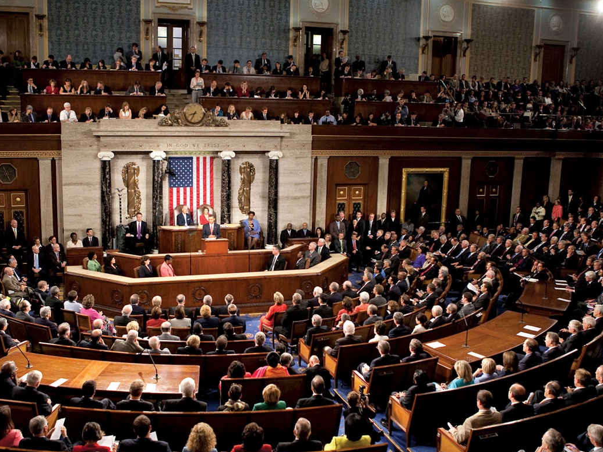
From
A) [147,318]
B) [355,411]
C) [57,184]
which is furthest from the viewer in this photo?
[57,184]

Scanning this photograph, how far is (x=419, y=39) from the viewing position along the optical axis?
2285 cm

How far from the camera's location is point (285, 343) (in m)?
9.73

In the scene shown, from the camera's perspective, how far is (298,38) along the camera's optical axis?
21.5 m

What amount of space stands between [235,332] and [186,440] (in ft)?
11.0

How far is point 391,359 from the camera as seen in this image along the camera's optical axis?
305 inches

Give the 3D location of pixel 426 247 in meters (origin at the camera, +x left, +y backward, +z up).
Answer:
(-2.97, -14.94, -0.52)

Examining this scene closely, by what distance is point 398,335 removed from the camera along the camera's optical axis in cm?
888

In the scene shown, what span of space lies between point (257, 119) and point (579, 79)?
48.0 ft

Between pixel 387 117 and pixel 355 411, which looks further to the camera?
pixel 387 117

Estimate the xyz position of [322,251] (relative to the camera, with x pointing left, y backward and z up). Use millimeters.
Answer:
(-478, -14372, -590)

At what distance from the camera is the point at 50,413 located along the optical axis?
6041 millimetres

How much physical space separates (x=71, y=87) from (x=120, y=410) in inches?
521

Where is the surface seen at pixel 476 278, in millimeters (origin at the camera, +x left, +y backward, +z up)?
(-3919, -14175, -1176)

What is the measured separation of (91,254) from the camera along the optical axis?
1315 cm

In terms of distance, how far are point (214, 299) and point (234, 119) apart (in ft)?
19.0

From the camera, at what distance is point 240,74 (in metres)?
18.8

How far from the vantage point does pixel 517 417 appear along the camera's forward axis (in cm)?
635

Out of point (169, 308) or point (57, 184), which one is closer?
point (169, 308)

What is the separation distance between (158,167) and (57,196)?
8.88 feet

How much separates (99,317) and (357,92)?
482 inches

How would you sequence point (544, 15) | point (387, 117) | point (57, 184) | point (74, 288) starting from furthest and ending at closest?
point (544, 15) → point (387, 117) → point (57, 184) → point (74, 288)
